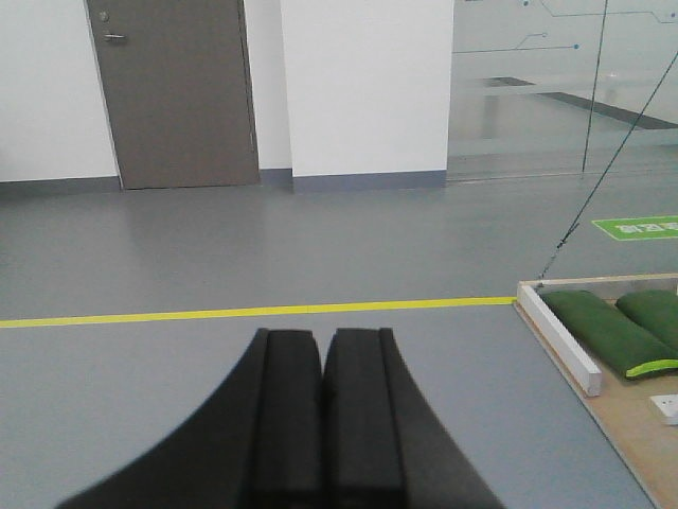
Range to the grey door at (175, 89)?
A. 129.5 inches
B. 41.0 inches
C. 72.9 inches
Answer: A
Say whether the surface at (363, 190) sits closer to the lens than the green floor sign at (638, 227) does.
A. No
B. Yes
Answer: A
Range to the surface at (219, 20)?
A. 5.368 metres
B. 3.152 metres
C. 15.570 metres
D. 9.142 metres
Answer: B
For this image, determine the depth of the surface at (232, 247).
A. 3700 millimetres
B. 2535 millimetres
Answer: B
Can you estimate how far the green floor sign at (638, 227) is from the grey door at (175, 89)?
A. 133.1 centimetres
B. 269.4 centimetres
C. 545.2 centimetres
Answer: B
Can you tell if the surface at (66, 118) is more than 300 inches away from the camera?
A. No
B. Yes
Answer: A
